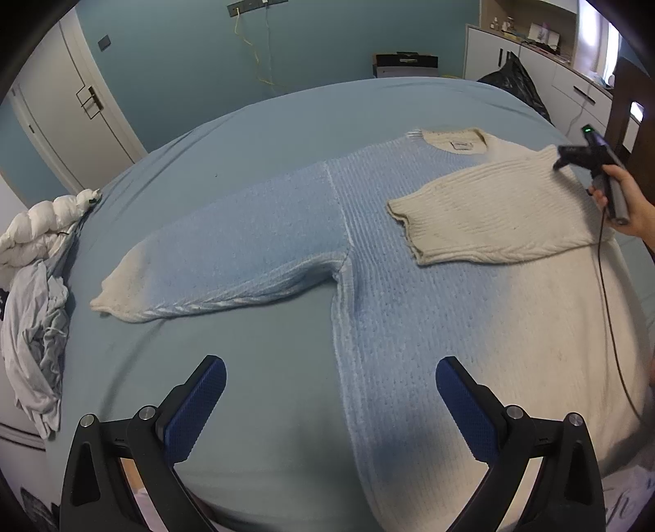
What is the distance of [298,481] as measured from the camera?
0.688 feet

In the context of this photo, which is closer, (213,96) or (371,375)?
(371,375)

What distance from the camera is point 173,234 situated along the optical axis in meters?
0.397

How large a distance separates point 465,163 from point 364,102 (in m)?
0.346

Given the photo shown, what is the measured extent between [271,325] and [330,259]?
0.106 meters

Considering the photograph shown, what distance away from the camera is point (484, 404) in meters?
0.070

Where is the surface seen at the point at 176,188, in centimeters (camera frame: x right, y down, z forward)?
(-35.9, -21.8, 47.7)

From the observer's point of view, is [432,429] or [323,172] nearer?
[432,429]

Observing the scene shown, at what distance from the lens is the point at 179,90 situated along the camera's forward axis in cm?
106.3

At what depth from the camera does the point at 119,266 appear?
0.379m

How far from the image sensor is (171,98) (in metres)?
1.090

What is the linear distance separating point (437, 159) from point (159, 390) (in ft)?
1.923

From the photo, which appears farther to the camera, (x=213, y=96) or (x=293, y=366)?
(x=213, y=96)

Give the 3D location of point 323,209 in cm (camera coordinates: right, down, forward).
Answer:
(-1.2, -10.8, 36.5)

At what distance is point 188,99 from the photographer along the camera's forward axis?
1143 mm

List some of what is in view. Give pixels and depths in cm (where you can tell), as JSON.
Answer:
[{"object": "knit sweater", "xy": [409, 287], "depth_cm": 29.2}, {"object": "black bag", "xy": [512, 82]}, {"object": "door", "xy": [70, 107]}, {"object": "bed", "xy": [287, 123], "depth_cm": 53.3}]

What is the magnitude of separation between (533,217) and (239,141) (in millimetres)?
650

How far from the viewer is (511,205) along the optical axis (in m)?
0.330
